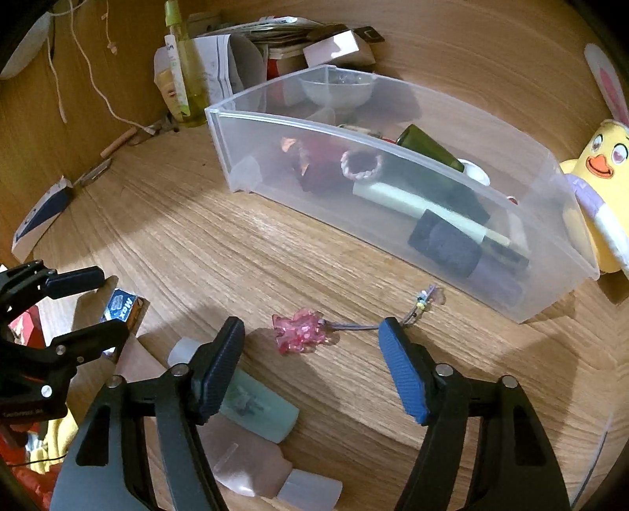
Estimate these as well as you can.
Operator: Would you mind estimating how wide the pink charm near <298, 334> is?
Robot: About 2.6 centimeters.
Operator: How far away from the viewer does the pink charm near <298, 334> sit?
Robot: About 12.1 centimeters.
